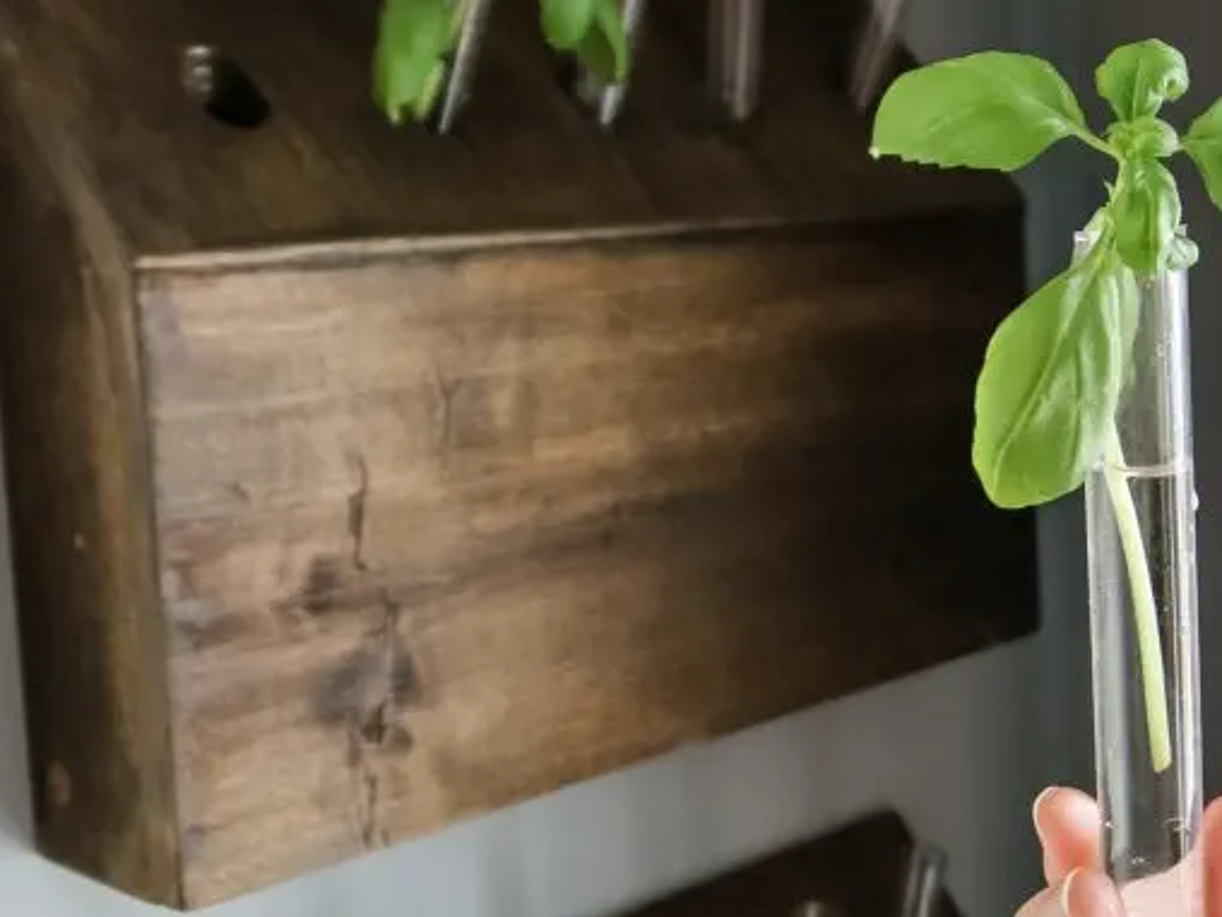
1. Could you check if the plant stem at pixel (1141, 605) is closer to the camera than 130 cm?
yes
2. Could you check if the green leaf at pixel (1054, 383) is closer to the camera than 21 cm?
no
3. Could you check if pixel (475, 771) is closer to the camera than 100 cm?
yes
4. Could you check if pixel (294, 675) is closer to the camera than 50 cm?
no
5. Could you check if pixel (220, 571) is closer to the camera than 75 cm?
yes
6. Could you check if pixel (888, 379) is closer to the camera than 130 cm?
yes
